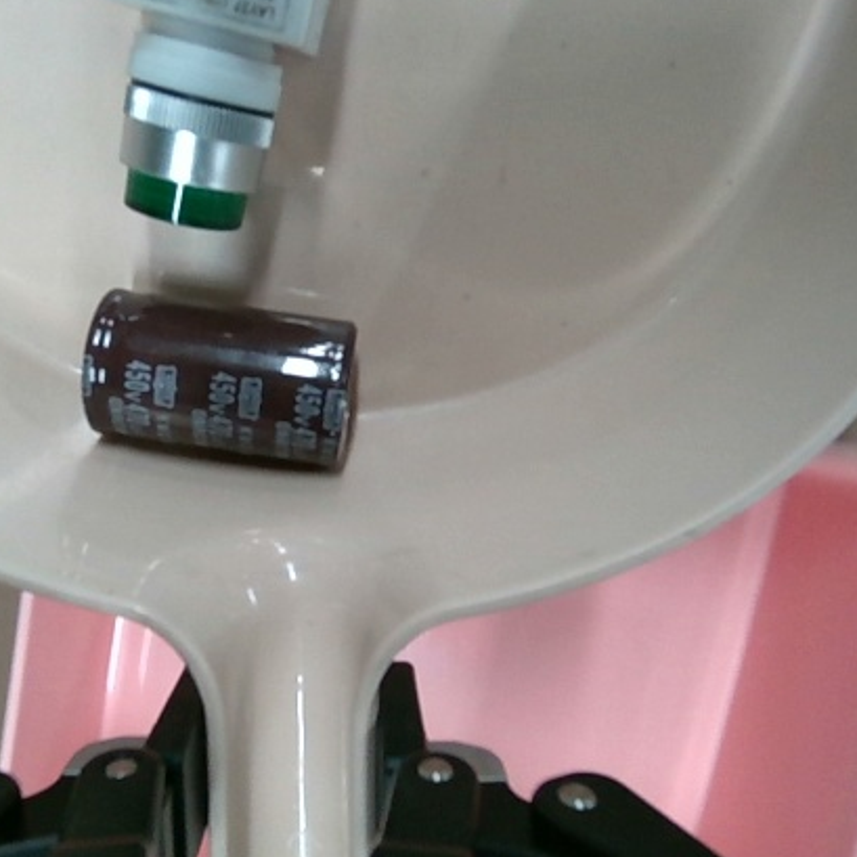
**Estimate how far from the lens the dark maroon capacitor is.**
It's roughly 15.5 centimeters from the lens.

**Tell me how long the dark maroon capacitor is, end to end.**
It measures roughly 5.2 centimeters.

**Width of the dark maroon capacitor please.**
Looks like 2.8 centimeters.

